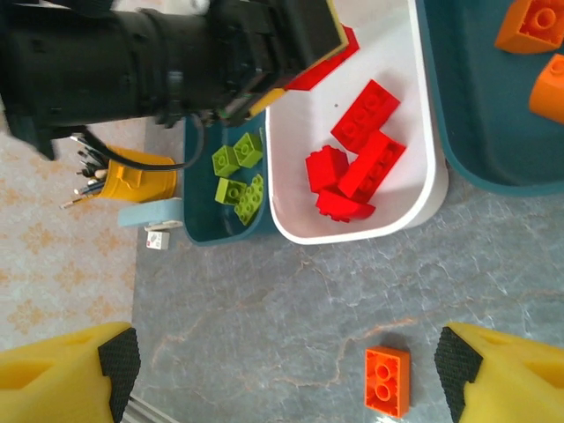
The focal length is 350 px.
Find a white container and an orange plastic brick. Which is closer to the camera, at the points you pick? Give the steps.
White container: at (302, 119), depth ≈ 39.1 cm
Orange plastic brick: at (386, 394), depth ≈ 28.7 cm
Compare the depths: 28.7 < 39.1
Closer to the camera: orange plastic brick
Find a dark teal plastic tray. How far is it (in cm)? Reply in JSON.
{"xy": [506, 149], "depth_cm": 26.0}
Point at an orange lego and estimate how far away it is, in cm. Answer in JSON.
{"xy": [547, 96], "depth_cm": 22.7}
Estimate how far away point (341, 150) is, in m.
0.365
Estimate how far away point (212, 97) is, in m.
0.211
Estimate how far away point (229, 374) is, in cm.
45.2
